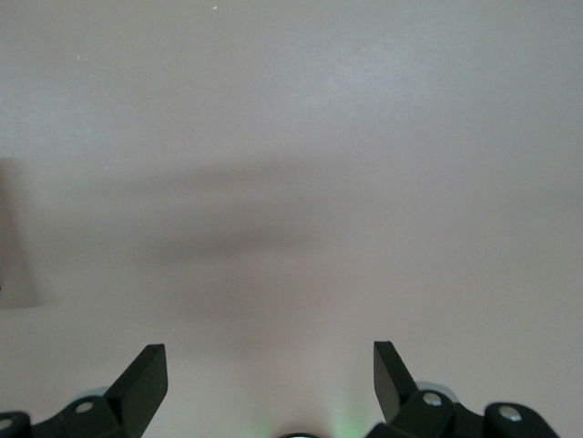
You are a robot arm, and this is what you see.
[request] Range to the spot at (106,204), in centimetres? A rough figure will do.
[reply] Approximately 55 centimetres.
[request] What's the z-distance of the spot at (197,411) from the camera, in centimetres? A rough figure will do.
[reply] It's about 65 centimetres away.
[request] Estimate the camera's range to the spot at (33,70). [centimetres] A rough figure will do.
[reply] The camera is 49 centimetres from the spot at (33,70).
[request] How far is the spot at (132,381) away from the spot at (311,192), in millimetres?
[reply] Estimated: 428 millimetres.
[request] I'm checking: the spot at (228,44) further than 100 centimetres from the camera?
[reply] no
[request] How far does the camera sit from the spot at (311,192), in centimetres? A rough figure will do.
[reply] It's roughly 53 centimetres from the lens.
